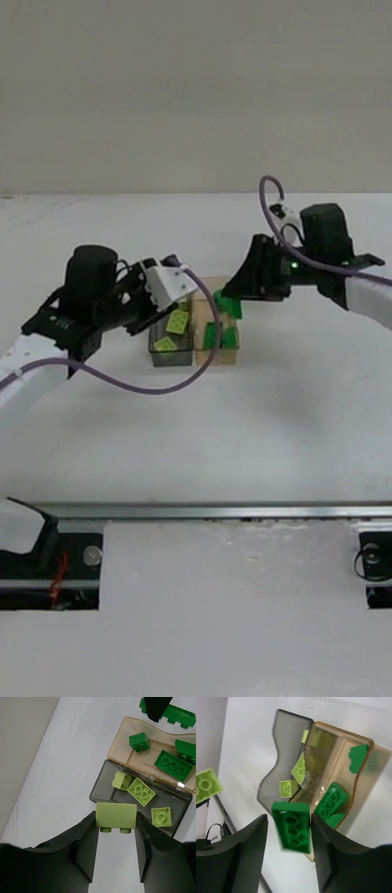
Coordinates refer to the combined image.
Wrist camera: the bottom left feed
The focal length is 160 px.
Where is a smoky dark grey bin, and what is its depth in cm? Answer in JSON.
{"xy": [97, 789], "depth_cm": 29.2}
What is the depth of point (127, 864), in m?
0.314
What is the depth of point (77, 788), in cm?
38.9
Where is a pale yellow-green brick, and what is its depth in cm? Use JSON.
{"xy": [116, 815], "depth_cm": 12.3}
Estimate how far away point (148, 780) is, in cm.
29.2
